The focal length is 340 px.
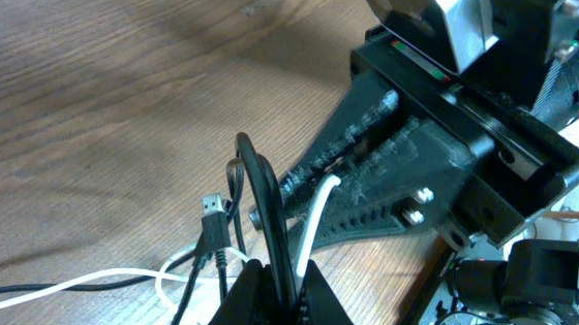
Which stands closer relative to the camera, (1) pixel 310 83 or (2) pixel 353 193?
(2) pixel 353 193

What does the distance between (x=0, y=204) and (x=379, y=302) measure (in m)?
0.407

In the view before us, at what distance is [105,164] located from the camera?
1.035 feet

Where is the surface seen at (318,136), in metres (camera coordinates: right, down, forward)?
(0.012, -0.011, 0.142)

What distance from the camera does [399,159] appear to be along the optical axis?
0.127 meters

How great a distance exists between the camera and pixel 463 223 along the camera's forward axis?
0.483 ft

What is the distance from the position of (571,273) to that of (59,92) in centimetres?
52.3

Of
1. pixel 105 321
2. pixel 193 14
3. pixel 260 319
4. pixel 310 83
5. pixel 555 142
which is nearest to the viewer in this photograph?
pixel 260 319

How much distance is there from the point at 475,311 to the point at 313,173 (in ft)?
1.325

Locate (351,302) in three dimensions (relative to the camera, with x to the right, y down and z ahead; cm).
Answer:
(7.3, 16.7, 40.0)

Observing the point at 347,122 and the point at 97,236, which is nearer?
the point at 347,122

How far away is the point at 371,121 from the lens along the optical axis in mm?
139

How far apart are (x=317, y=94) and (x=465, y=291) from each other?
0.315 metres

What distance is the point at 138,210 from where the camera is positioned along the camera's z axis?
1.045 feet

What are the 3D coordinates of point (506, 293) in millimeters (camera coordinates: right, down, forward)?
(232, 140, 362)

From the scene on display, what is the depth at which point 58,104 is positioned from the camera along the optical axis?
1.014ft

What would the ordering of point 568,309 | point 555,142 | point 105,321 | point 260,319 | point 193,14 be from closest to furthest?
point 260,319, point 555,142, point 105,321, point 568,309, point 193,14

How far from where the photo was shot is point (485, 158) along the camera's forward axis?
0.417ft

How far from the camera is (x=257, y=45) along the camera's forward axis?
42.9cm

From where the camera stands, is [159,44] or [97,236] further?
[159,44]

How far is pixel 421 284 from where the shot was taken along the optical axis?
0.456m

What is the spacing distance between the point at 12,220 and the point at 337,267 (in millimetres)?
326
